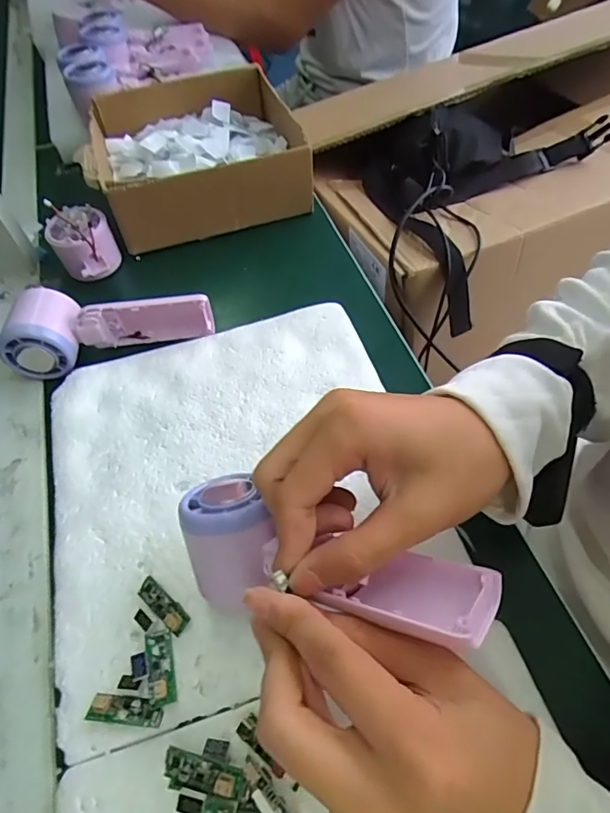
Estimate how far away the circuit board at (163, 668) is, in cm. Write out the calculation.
Edges: (156, 631), (163, 705)
True size ≈ 4.1 cm
Apparent size = √((163 - 156)² + (705 - 631)²) = 74 px
Focal length ≈ 490 px
Depth = focal length · true size / apparent size = 490 · 4.1 / 74 = 27.1 cm
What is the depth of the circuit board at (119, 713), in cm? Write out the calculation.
Edges: (89, 707), (163, 716)
True size ≈ 4.0 cm
Apparent size = √((163 - 89)² + (716 - 707)²) = 75 px
Depth = focal length · true size / apparent size = 490 · 4.0 / 75 = 26.1 cm
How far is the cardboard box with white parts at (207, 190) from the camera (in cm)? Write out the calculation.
Edges: (100, 185), (304, 134)
True size ≈ 23.1 cm
Apparent size = √((304 - 100)² + (185 - 134)²) = 210 px
Depth = focal length · true size / apparent size = 490 · 23.1 / 210 = 53.9 cm
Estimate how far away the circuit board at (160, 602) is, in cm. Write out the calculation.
Edges: (142, 582), (184, 628)
True size ≈ 3.7 cm
Apparent size = √((184 - 142)² + (628 - 582)²) = 62 px
Depth = focal length · true size / apparent size = 490 · 3.7 / 62 = 29.2 cm
